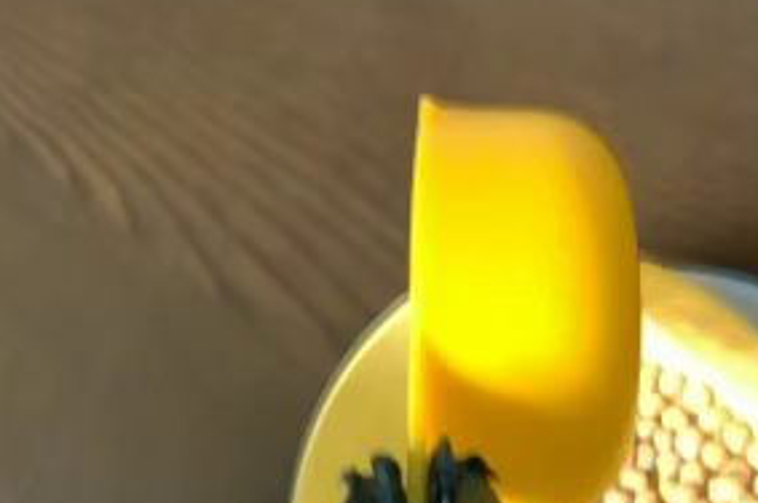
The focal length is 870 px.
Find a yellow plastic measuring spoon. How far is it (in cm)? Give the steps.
Position in the image: (526, 295)
Endpoints: (412, 310), (637, 314)
Span in the image = sqrt((637 - 412)**2 + (314 - 310)**2) = 225 px
Actual span ~ 2.9 cm
Depth = focal length * actual span / span in the image = 870 * 2.9 / 225 = 11.2 cm
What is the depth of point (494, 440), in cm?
10.3
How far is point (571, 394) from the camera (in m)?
0.10
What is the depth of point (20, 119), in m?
0.49
